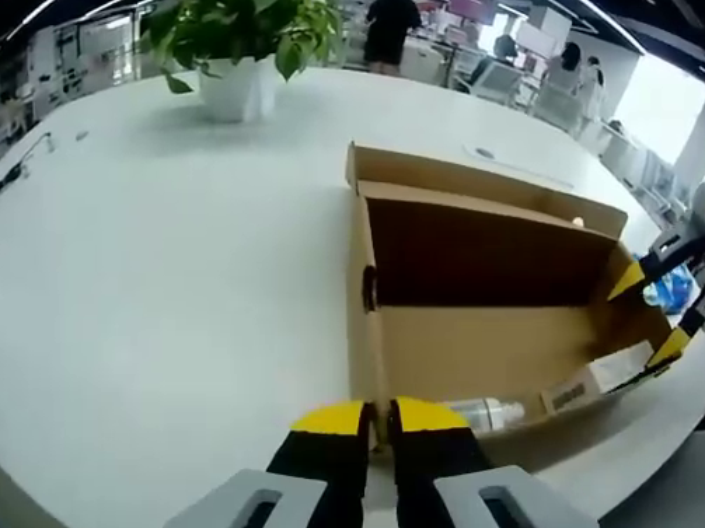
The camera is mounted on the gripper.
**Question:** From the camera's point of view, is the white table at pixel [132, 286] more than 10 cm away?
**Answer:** yes

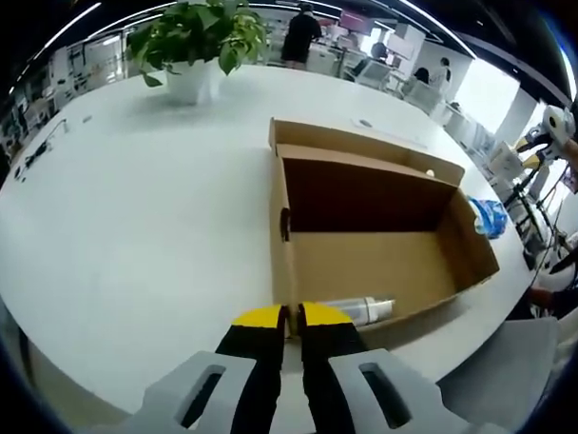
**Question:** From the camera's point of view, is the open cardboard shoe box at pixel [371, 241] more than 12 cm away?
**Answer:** yes

